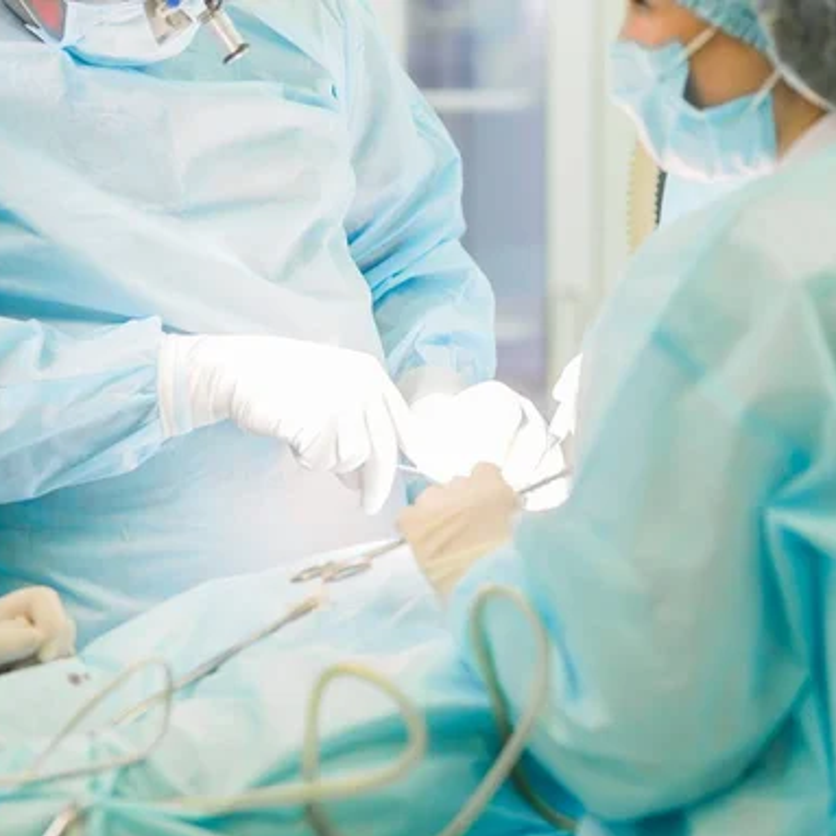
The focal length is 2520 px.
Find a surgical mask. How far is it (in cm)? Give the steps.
Position in the image: (688, 123)
Endpoints: (612, 60), (771, 169)
Span in the image = √((771 - 612)² + (169 - 60)²) = 193 px
Actual span ≈ 12.3 cm
Distance = focal length · actual span / span in the image = 2520 · 12.3 / 193 = 160.6 cm
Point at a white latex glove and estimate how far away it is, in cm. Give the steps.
Position in the image: (291, 402)
Endpoints: (160, 356), (407, 439)
Span in the image = √((407 - 160)² + (439 - 356)²) = 261 px
Actual span ≈ 20.1 cm
Distance = focal length · actual span / span in the image = 2520 · 20.1 / 261 = 194.1 cm
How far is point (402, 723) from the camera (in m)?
1.50
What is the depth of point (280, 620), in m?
1.68
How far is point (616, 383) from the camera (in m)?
1.43
